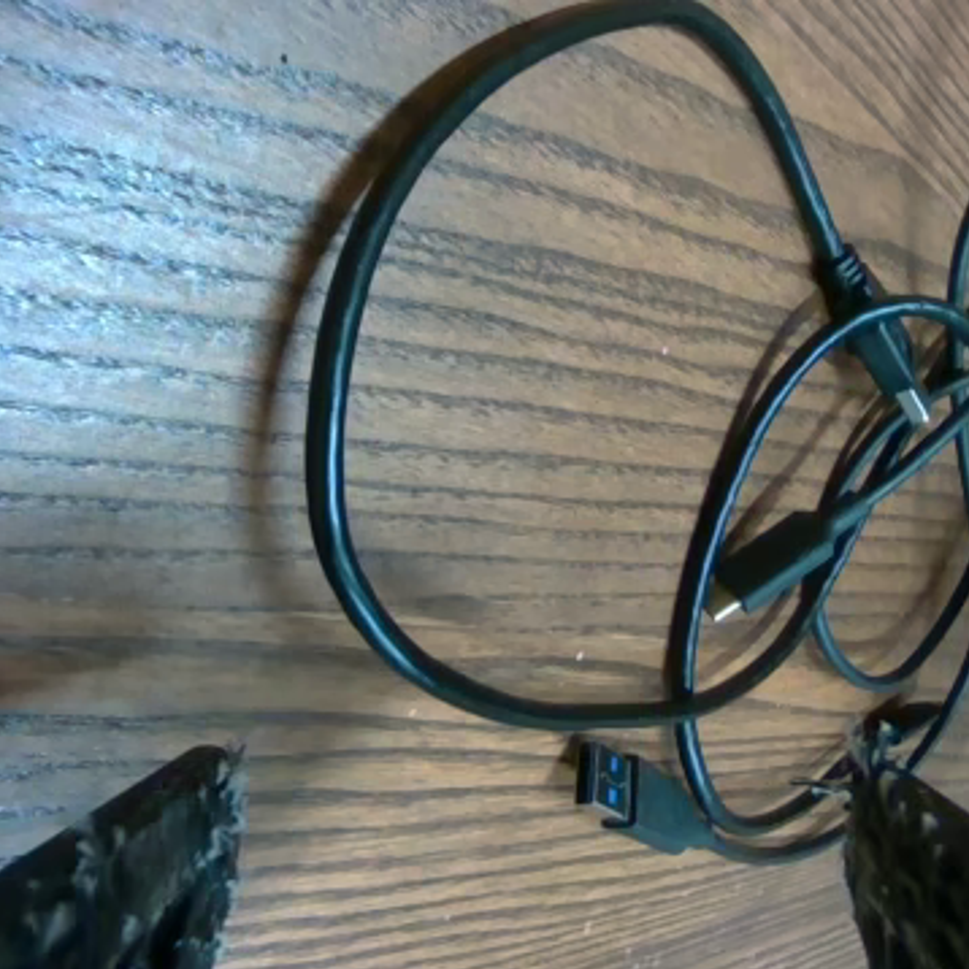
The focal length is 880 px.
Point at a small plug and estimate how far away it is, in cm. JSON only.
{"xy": [640, 797], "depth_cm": 17.9}
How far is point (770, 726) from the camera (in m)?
0.218
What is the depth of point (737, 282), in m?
0.172
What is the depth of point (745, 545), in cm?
19.3
